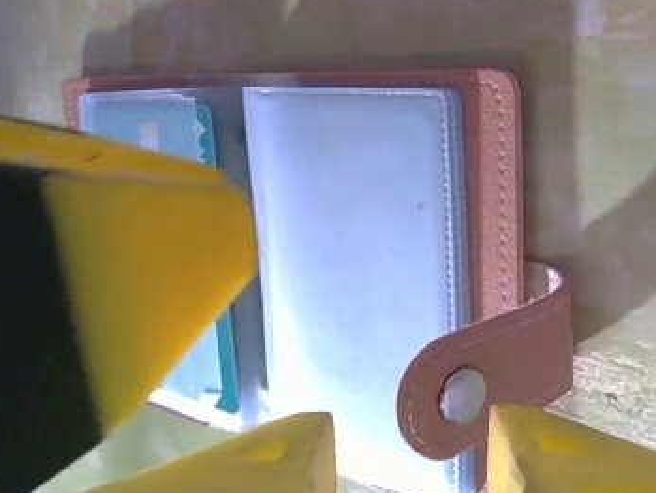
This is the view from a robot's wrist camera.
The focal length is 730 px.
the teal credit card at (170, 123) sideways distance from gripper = 6.3 cm to the left.
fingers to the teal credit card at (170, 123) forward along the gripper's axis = 11.4 cm.
